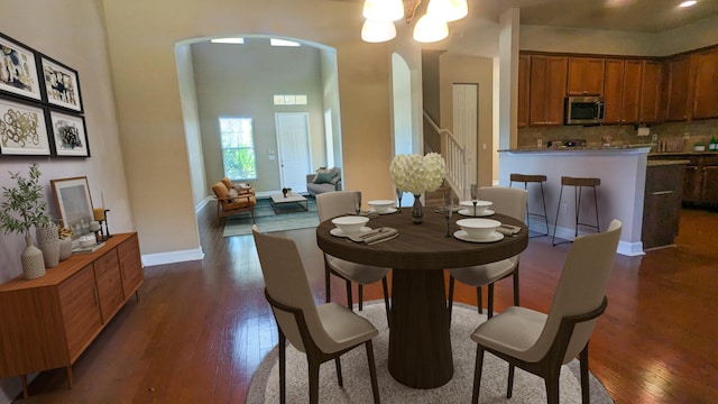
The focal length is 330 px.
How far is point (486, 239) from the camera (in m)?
1.44
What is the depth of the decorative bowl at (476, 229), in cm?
140.3
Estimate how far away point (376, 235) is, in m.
1.51
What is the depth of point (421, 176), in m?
1.74
